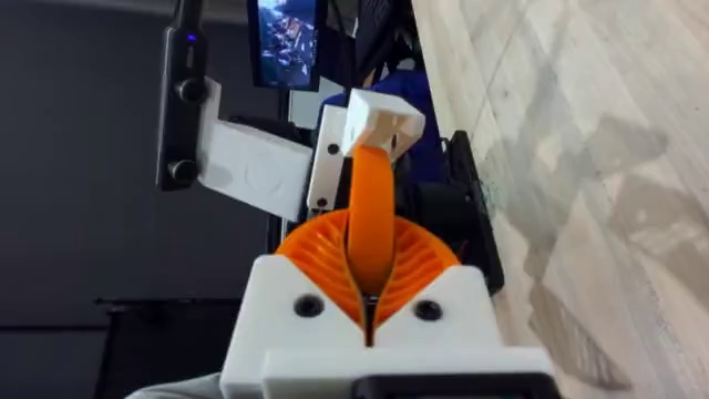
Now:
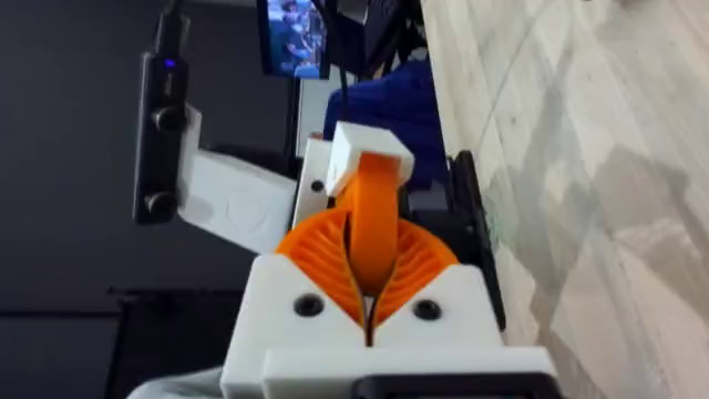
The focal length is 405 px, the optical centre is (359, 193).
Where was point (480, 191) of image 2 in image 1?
[476, 165]
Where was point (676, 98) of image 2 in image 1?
[651, 46]
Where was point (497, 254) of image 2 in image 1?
[494, 219]
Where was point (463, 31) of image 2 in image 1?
[455, 22]
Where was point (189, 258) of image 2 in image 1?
[180, 268]
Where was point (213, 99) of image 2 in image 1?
hidden
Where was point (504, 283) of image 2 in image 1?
[502, 245]
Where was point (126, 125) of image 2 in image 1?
[116, 136]
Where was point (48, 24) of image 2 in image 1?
[36, 37]
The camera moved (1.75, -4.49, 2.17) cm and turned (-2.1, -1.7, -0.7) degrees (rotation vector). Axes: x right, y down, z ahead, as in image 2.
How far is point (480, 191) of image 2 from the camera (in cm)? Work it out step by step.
In image 1: (476, 165)
Lens distortion: small
Corrected for the turn = (476, 165) rotated by (2.1, 1.7, 0.7) degrees = (490, 151)
Parallax in y = 151 - 191 = -40 px
Pixels from centre = 151 - 193 = -42 px
Depth = (focal length * move down - pixels from centre * move ahead) / parallax = (405 * (-4.49) - (-42) * 2.17) / (-40) = (-1818.45 - (-91.14)) / (-40) = -1727.31 / (-40) = 43.2 cm
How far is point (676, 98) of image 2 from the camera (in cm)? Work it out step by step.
In image 1: (651, 46)
Lens distortion: small
Corrected for the turn = (651, 46) rotated by (2.1, 1.7, 0.7) degrees = (676, 29)
Parallax in y = 29 - 98 = -69 px
Pixels from centre = 29 - 193 = -164 px
Depth = (focal length * move down - pixels from centre * move ahead) / parallax = (405 * (-4.49) - (-164) * 2.17) / (-69) = (-1818.45 - (-355.88)) / (-69) = -1462.57 / (-69) = 21.2 cm
